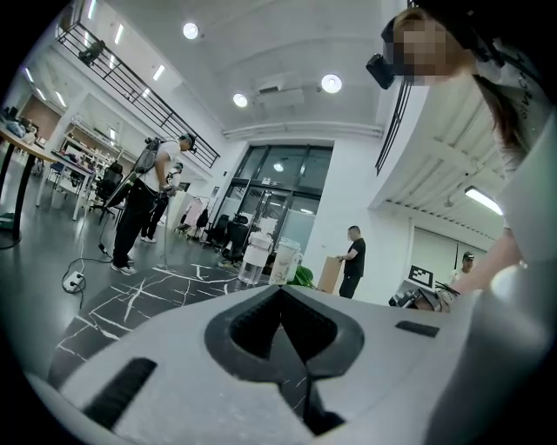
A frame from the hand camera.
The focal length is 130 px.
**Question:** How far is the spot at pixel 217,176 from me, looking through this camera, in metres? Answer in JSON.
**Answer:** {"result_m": 5.24}

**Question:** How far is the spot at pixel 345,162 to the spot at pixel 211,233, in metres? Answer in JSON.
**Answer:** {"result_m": 5.08}

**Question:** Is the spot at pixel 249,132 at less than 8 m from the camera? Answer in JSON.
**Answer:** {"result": true}

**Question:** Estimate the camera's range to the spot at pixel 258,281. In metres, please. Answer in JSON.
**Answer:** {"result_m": 0.44}

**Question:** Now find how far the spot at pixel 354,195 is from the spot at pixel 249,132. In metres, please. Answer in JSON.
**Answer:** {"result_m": 5.05}

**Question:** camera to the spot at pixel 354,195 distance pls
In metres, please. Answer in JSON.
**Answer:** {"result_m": 3.23}

